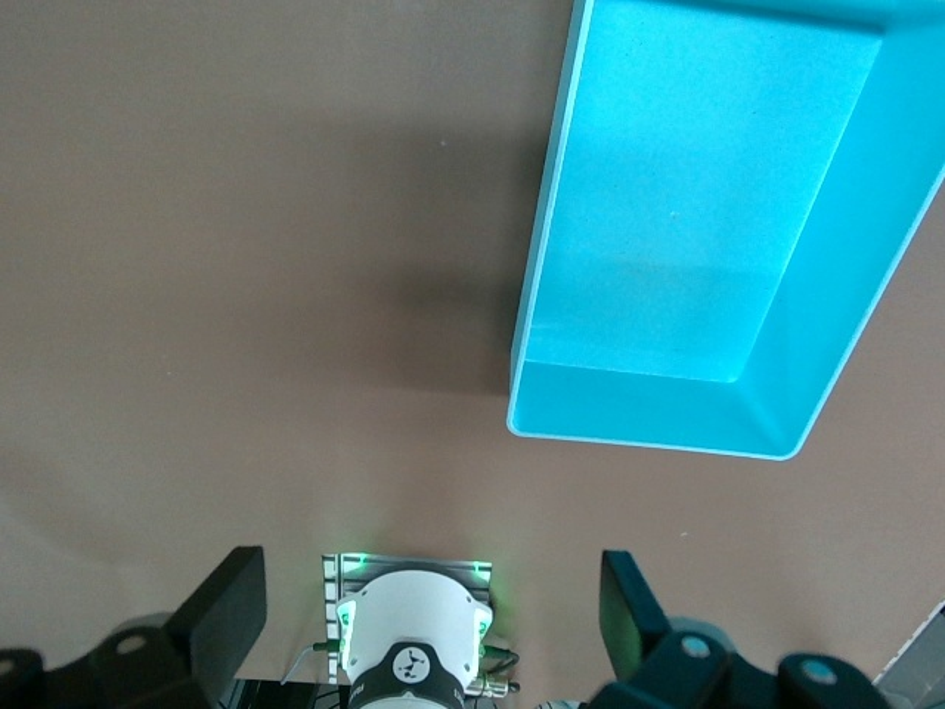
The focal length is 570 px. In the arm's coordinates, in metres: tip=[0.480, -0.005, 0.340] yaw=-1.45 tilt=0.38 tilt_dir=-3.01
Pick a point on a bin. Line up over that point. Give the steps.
Bin: at (650, 427)
Going straight down, the gripper lands at: (453, 230)
Offset right in the picture ~ 0.158 m
Offset up in the picture ~ -0.145 m
Picture right, in the arm's axes = (cos(yaw), sin(yaw)) = (cos(-1.45), sin(-1.45)) = (0.121, -0.993)
Picture up, in the arm's axes = (-sin(yaw), cos(yaw)) = (0.993, 0.121)
Move = offset right * picture right + offset up * picture up = 0.158 * (0.121, -0.993) + (-0.145) * (0.993, 0.121) = (-0.125, -0.174) m
New position = tip + move = (0.480, -0.005) + (-0.125, -0.174) = (0.355, -0.179) m
Length of the move = sqrt((-0.125)**2 + (-0.174)**2) = 0.214 m
Already lined up (within 0.02 m)? 0.214 >= 0.02, so no
